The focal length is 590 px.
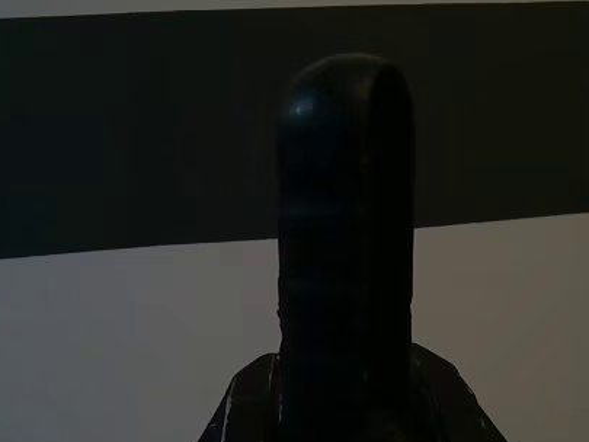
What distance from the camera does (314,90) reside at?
67mm

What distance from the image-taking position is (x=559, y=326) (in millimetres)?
485

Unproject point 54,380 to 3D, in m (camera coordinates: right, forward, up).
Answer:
(-0.179, 0.432, -0.119)

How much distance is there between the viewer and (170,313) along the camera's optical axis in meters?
0.445

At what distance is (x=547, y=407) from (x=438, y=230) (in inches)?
6.84

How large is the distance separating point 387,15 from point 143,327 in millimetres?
312

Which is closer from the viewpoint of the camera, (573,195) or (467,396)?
(467,396)

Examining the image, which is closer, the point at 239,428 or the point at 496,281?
the point at 239,428

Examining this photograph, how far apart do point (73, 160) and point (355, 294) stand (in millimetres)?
420

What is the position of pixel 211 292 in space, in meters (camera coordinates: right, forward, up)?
(-0.063, 0.449, -0.055)

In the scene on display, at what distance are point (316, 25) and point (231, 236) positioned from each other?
0.179 m

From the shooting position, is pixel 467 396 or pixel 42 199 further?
pixel 42 199

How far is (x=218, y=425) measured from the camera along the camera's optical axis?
0.074 meters

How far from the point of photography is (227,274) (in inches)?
17.77

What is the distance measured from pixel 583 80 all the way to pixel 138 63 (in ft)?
1.191

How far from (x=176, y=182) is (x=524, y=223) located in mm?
282

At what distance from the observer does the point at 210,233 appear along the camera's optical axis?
0.451 meters

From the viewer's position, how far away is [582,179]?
49.4 centimetres

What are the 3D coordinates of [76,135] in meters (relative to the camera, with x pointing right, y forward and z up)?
(-0.164, 0.447, 0.064)

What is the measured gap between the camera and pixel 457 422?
0.246ft

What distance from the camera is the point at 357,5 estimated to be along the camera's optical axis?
0.482 meters
